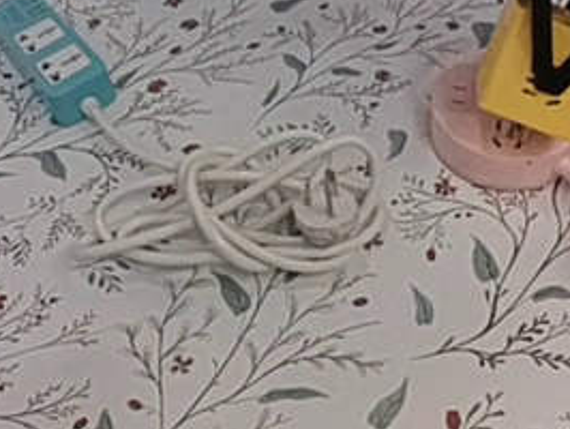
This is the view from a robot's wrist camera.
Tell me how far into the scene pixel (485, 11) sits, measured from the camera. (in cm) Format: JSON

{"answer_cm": 53.9}

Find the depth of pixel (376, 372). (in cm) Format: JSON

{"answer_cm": 36.9}

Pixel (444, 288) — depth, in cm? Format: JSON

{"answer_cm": 39.5}

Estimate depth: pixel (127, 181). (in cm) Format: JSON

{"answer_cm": 47.3}

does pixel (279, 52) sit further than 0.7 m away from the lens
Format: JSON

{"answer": false}

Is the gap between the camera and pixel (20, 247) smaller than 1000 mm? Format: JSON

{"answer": true}

